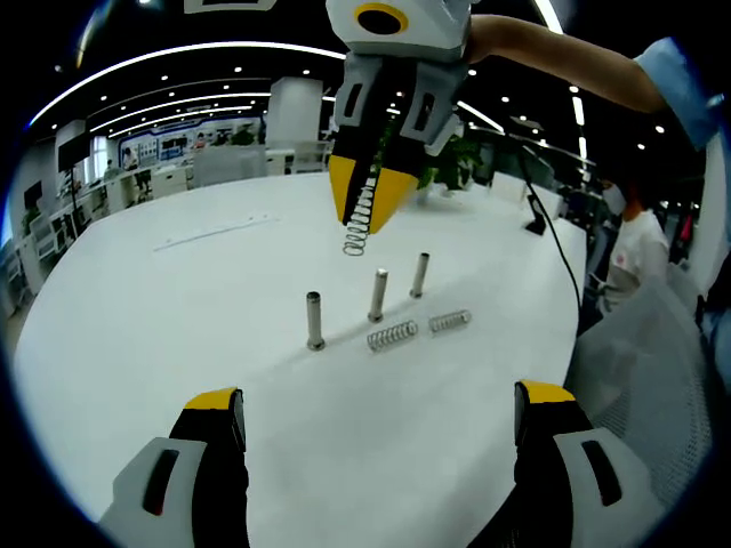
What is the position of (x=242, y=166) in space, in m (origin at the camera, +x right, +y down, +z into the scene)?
(-0.759, -0.636, 1.128)

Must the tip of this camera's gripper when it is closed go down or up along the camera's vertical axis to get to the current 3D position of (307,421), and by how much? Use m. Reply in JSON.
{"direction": "down", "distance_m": 0.051}

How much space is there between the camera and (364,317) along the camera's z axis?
26.7 centimetres

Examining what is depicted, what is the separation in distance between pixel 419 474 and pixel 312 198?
698 mm

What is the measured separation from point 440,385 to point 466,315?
0.105m

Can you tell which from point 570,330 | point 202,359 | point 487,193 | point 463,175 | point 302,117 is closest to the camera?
point 202,359

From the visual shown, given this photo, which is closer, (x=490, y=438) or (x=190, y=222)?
(x=490, y=438)

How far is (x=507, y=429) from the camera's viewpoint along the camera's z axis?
0.512 feet

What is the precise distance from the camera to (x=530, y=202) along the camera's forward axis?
73.2 centimetres

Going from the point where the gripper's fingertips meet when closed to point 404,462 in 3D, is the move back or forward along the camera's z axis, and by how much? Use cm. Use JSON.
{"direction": "forward", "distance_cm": 1.9}

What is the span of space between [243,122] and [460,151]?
6.546 meters

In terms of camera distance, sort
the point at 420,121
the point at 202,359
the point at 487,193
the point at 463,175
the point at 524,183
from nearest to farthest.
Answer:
the point at 420,121 → the point at 202,359 → the point at 463,175 → the point at 524,183 → the point at 487,193

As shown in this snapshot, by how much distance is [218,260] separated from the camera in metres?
0.328

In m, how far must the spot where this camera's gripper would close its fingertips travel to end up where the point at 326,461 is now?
0.079

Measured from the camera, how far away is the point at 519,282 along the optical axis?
38.8 centimetres

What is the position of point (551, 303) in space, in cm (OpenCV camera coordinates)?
(30.6, 4.5, 34.1)

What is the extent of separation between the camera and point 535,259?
502mm

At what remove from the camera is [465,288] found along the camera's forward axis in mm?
348

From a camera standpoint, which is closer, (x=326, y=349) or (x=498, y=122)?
(x=326, y=349)

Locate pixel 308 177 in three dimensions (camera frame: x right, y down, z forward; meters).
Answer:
(-0.296, -0.443, 0.981)

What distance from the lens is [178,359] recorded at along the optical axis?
0.553ft

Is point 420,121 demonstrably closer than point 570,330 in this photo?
Yes

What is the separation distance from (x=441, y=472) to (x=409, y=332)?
14.6cm

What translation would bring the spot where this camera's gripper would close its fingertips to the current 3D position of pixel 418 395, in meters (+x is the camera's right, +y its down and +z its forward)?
(0.033, 0.042, 0.072)

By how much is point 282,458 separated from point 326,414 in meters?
0.050

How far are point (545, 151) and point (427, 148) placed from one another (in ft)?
20.954

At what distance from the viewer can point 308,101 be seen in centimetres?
410.5
